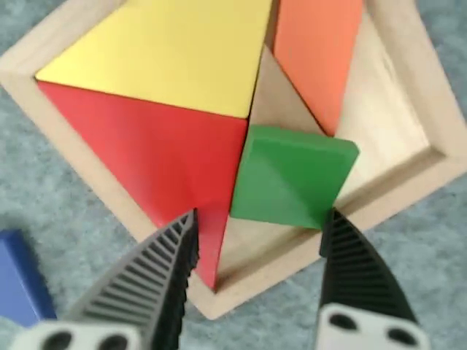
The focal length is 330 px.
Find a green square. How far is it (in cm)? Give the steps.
Location: (292, 176)
Endpoints: (238, 169), (341, 188)
Size in the image = √((341 - 238)² + (188 - 169)²) = 105 px
Real size ≈ 3.6 cm
Depth = focal length × real size / size in the image = 330 × 3.6 / 105 = 11.3 cm
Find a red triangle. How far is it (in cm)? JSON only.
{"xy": [147, 153], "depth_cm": 11.4}
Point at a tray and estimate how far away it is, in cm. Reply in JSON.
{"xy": [394, 188], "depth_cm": 12.5}
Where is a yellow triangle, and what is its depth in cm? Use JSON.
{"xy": [168, 59], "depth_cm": 10.5}
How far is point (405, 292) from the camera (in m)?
0.145
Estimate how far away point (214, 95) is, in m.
0.108
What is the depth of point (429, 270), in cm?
14.2
